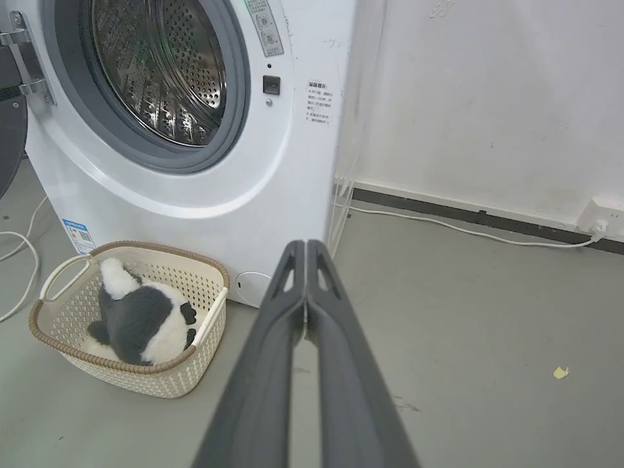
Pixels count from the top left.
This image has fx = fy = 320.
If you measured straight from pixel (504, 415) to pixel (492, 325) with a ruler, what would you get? 0.200 metres.
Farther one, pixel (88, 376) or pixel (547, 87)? Pixel (547, 87).
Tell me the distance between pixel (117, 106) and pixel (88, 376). 0.500 metres.
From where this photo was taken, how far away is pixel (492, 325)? 0.731 metres.
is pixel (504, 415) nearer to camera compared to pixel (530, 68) Yes.
